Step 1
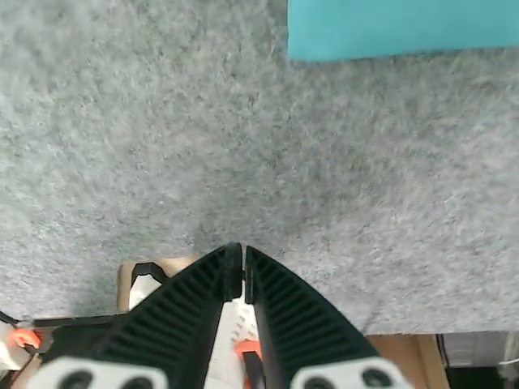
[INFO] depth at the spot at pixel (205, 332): 9.7 centimeters
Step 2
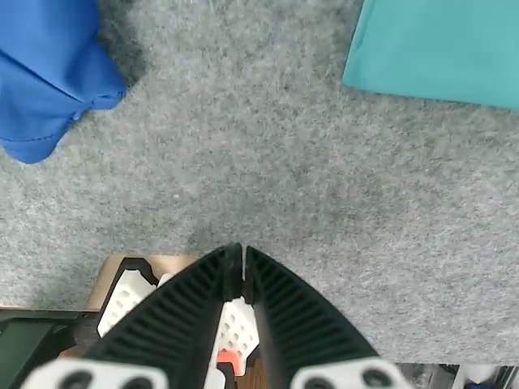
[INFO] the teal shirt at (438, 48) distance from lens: 16.0 centimeters
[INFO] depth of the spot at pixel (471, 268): 22.2 centimeters
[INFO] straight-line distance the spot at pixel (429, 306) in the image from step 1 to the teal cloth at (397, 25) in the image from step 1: 17.5 centimeters
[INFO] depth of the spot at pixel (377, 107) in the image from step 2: 17.8 centimeters
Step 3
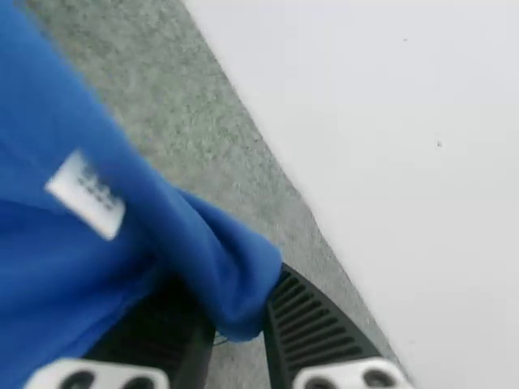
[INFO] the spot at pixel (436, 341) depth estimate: 37.3 centimeters
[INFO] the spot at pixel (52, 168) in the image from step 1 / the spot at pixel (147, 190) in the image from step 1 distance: 5.3 centimeters
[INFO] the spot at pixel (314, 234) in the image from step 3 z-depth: 34.9 centimeters
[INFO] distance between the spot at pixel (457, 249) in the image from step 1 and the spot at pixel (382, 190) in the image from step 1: 6.0 centimeters
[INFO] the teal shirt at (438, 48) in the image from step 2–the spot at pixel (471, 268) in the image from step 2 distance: 13.4 centimeters
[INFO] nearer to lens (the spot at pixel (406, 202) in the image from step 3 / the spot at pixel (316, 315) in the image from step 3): the spot at pixel (316, 315) in the image from step 3
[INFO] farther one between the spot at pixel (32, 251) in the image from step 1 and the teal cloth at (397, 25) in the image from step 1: the spot at pixel (32, 251) in the image from step 1
